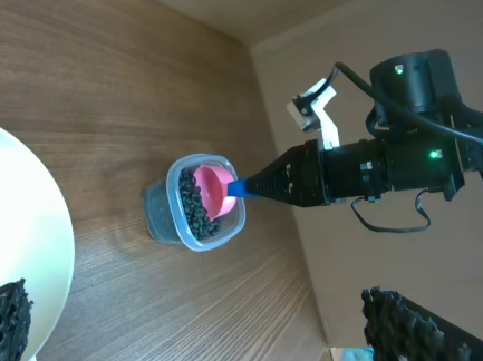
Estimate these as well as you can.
Q1. How far left or right of the fingertips is the pink scoop? I need it in centimetres.
A1. Right: 1.0 cm

